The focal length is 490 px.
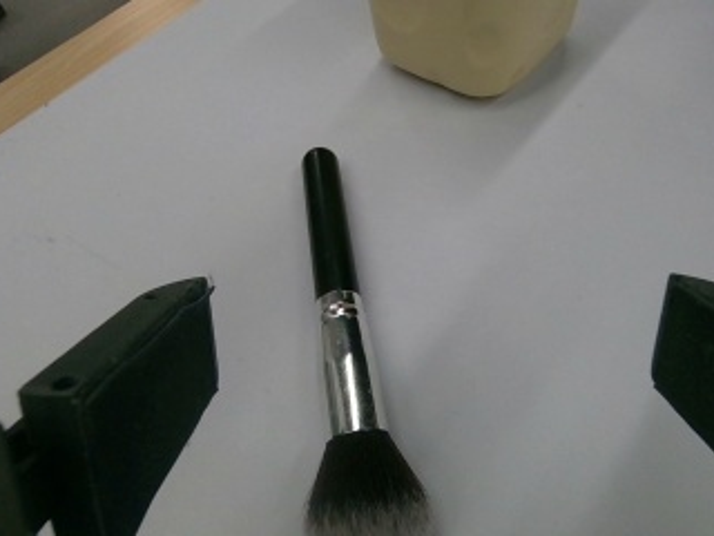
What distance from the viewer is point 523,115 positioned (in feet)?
0.741

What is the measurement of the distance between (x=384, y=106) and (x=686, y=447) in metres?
0.192

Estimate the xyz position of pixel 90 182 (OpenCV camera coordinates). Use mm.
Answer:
(-135, -44, 252)

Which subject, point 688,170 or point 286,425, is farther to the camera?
point 688,170

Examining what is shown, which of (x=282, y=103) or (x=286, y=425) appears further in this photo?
(x=282, y=103)

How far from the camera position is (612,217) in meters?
0.188

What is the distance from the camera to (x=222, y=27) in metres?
0.309

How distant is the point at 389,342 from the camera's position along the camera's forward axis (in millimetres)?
178

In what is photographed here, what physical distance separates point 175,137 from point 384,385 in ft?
0.580

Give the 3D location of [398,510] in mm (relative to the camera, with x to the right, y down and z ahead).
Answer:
(11, 64, 127)

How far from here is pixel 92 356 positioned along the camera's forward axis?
0.067 meters

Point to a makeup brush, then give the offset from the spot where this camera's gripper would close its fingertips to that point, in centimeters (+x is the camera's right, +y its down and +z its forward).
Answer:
(342, 356), offset (-2.0, 2.1, 4.7)

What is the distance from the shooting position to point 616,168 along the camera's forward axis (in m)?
0.200

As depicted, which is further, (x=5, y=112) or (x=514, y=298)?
(x=5, y=112)

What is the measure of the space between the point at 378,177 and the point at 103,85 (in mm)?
190

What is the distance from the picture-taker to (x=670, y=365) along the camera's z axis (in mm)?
89

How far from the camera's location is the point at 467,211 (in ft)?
0.663

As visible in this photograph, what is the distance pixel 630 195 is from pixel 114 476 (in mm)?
201
